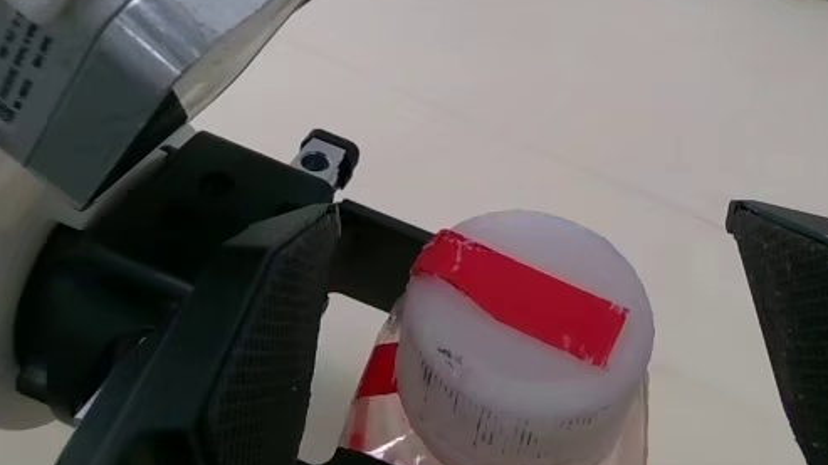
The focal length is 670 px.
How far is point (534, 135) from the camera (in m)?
0.380
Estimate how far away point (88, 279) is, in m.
0.102
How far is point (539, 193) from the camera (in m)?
0.345
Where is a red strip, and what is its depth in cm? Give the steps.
Pixel: (519, 324)
Edges: (420, 252), (616, 340)
Size in pixels = √((616 - 420)² + (340 - 252)²) = 215 px
Actual size ≈ 3.3 cm
Distance = focal length × actual size / size in pixels = 670 × 3.3 / 215 = 10.3 cm
